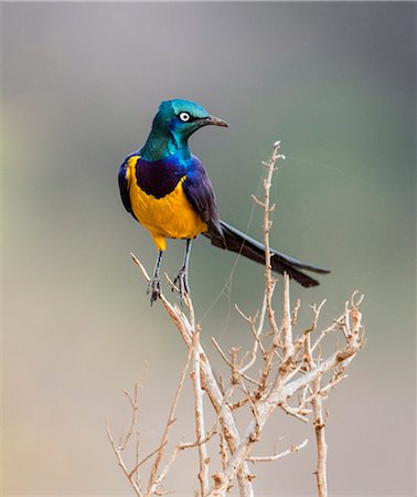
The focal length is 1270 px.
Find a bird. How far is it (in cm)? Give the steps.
Pixel: (186, 198)
Opposite edges: (147, 140), (303, 286)
Span in pixels = sqrt((303 - 147)^2 + (286 - 140)^2) = 214 px
True span: about 18.5 cm
Distance = focal length * true span / span in pixels = 1270 * 18.5 / 214 = 109.8 cm
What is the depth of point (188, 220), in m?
1.113
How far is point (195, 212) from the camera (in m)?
1.111
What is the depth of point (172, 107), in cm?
106.3
